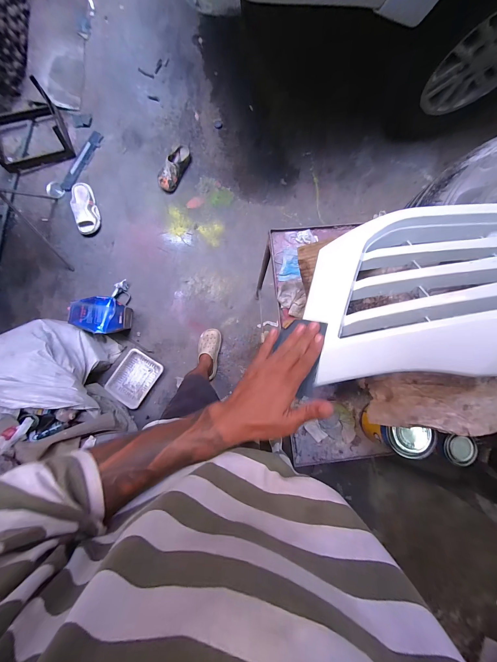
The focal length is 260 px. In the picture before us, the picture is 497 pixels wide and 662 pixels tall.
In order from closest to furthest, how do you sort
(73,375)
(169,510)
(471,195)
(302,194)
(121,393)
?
(169,510), (471,195), (73,375), (121,393), (302,194)

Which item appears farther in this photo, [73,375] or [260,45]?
[260,45]

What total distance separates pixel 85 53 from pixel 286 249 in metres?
1.863

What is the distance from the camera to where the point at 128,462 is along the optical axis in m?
0.278

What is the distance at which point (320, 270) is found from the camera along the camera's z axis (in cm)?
41.2

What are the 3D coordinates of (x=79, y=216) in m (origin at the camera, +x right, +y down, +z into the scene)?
(-0.859, -0.583, 1.301)

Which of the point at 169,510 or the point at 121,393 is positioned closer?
the point at 169,510

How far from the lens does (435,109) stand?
128.4 cm

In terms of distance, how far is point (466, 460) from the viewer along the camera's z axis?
1.719 ft

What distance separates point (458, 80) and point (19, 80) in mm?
2194

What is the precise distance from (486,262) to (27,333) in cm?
140.6

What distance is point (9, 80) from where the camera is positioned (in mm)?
1333

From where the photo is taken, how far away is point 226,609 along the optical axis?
15.8cm

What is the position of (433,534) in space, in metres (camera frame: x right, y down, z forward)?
(0.938, 1.034, 1.293)

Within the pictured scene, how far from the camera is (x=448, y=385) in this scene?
441 mm

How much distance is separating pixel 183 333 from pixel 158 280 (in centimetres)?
31.2

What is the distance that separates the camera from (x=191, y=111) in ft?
4.698

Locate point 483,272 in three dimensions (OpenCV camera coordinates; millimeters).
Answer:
(345, -86, 374)

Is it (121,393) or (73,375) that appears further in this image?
(121,393)

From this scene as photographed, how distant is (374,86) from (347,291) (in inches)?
66.76

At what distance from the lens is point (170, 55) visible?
1.455 meters

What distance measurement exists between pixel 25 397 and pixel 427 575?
1.958 meters

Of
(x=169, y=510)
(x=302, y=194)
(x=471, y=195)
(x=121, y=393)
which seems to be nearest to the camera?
(x=169, y=510)
